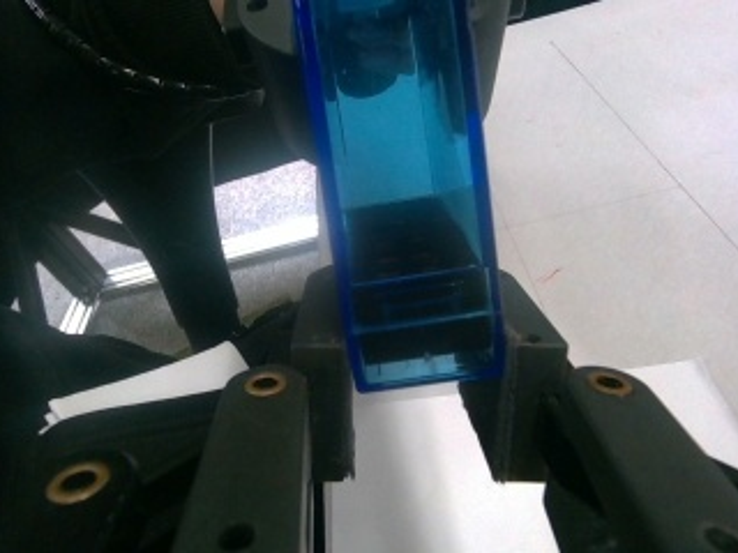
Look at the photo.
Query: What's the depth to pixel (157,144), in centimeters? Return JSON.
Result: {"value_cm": 30.2}
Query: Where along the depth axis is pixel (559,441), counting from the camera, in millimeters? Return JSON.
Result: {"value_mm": 73}
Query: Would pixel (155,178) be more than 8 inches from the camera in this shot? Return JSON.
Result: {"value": true}
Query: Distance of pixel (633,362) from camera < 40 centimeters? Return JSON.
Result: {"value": true}
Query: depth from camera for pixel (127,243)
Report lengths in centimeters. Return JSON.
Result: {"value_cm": 120.9}
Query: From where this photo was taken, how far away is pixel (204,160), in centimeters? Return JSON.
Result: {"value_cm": 38.5}
